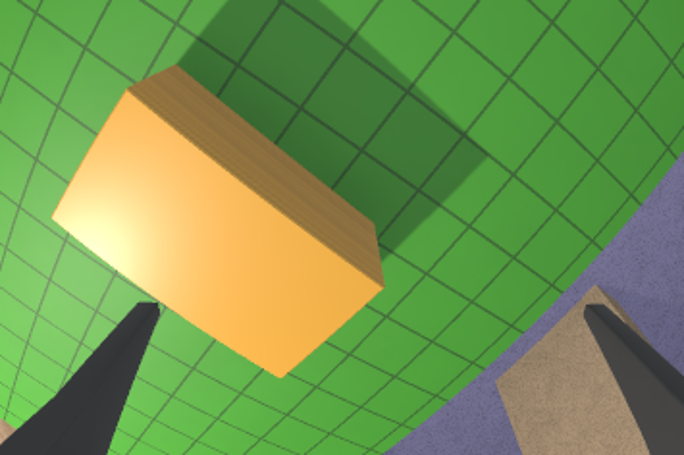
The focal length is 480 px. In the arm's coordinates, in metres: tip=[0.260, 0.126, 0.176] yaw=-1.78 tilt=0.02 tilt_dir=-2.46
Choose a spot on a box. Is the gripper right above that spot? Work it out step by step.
Box: pixel (220, 224)
Where the gripper would land: (352, 130)
Offset right in the image ≈ -0.057 m
Offset up in the image ≈ -0.023 m
Image right, in the arm's axes = (cos(yaw), sin(yaw)) = (cos(-1.78), sin(-1.78)) = (-0.208, -0.978)
Image up, in the arm's axes = (-sin(yaw), cos(yaw)) = (0.978, -0.208)
Move = offset right × image right + offset up × image up = -0.057 × (-0.208, -0.978) + (-0.023) × (0.978, -0.208) = (-0.011, 0.061) m
Goal = tip + move = (0.260, 0.126) + (-0.011, 0.061) = (0.249, 0.187) m
Length of the move = √((-0.011)² + 0.061²) = 0.062 m
Lined up (within 0.02 m)? 0.062 ≥ 0.02, so no
